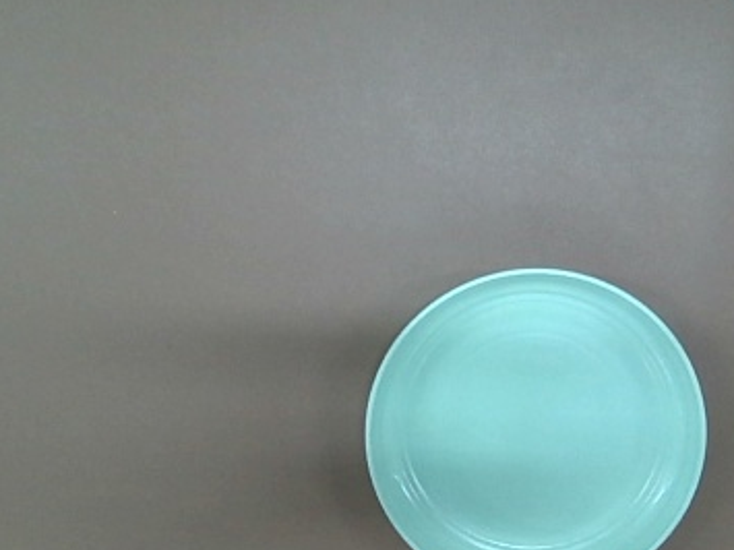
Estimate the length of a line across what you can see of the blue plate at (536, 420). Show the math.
Physical span ~ 19.7 cm
Opposite edges: (367, 433), (706, 433)
Span in the image = 706 - 367 = 339 px
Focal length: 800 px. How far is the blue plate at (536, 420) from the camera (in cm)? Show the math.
Distance = focal length * physical span / span in the image = 800 * 19.7 / 339 = 46.5 cm
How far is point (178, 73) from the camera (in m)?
0.46
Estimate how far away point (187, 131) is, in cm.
46.5
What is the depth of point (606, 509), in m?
0.49
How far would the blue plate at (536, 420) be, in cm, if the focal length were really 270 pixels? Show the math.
Distance = focal length * physical span / span in the image = 270 * 19.7 / 339 = 15.7 cm
